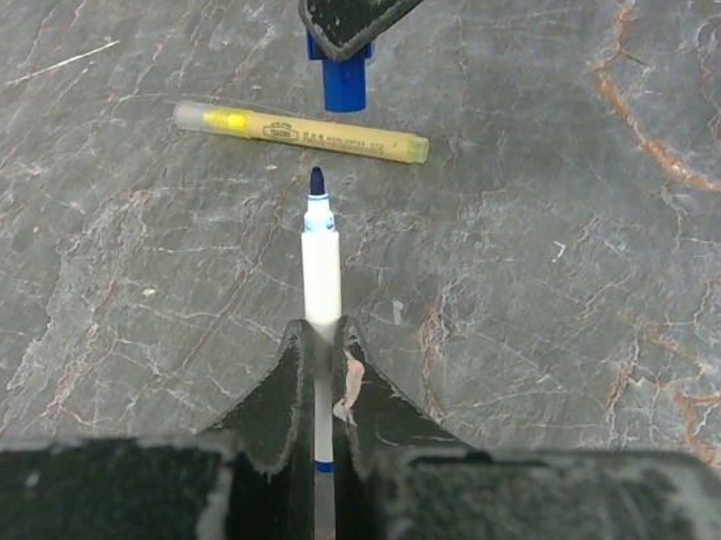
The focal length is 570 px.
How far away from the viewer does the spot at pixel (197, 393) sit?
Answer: 18.6 centimeters.
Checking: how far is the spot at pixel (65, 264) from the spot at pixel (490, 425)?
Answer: 17.8 centimeters.
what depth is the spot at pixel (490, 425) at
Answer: 16.7 centimeters.
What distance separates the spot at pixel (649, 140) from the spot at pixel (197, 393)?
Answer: 18.9 centimeters.
